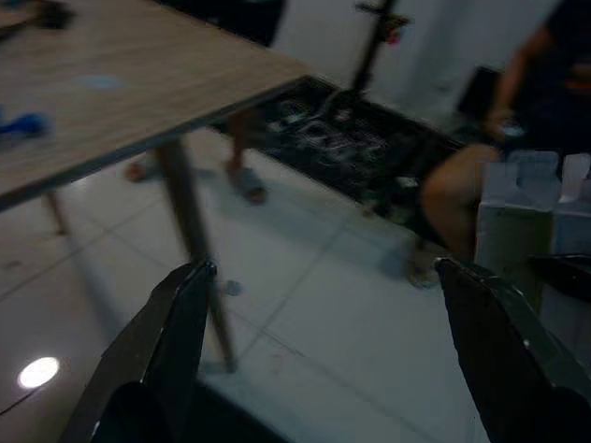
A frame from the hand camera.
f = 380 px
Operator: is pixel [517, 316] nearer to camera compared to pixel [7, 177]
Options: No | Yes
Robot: Yes
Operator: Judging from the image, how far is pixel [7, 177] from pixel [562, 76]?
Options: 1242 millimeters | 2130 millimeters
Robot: 1242 millimeters
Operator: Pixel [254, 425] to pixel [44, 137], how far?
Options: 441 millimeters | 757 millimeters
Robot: 757 millimeters
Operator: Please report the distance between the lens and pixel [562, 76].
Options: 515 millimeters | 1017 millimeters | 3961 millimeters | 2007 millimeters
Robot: 1017 millimeters
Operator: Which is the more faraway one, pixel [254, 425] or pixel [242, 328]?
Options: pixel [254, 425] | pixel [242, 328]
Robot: pixel [242, 328]
